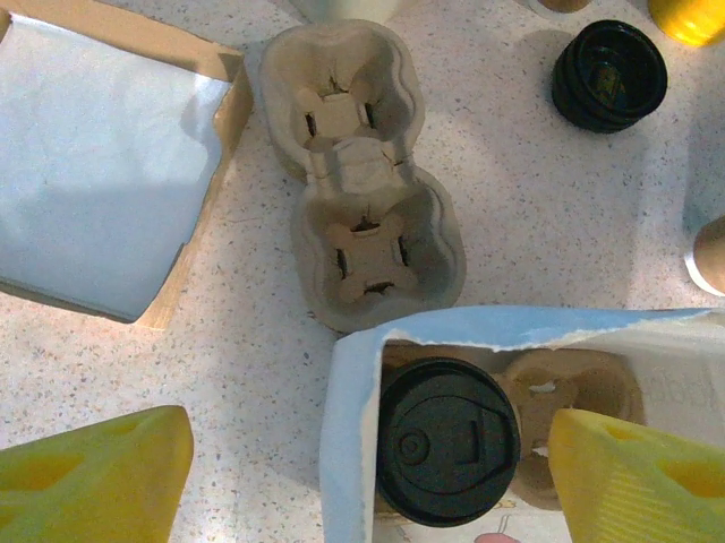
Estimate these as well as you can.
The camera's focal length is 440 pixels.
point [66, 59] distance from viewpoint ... 35.3 centimeters.
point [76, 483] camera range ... 6.3 centimeters.
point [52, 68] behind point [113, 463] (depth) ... 28.3 centimeters.
